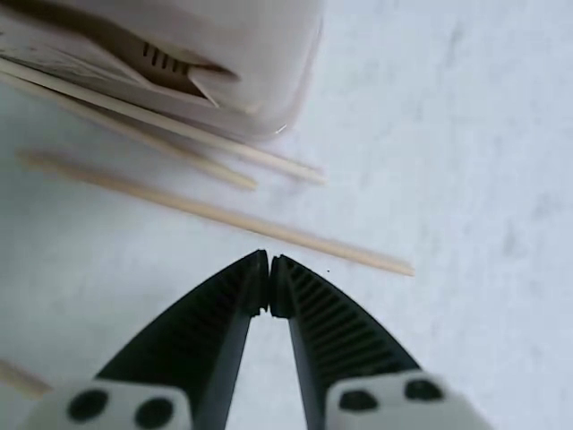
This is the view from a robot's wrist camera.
Along the camera's optical axis, how much farther is pixel (316, 65) than pixel (200, 299)?
A. 0.089 m
B. 0.049 m
Answer:
A
Need depth of pixel (560, 191) from the camera.
A. 0.208 m
B. 0.409 m
C. 0.805 m
Answer:
A
In this picture, how far from the camera is pixel (357, 309)?
A. 0.174 m
B. 0.286 m
C. 0.106 m
Answer:
C
What depth would a depth sensor at the camera report for pixel (303, 132)?
A. 0.063 m
B. 0.200 m
C. 0.036 m
D. 0.112 m
Answer:
B
Report the depth value at pixel (257, 328).
A. 1.710 m
B. 0.415 m
C. 0.843 m
D. 0.205 m
Answer:
D
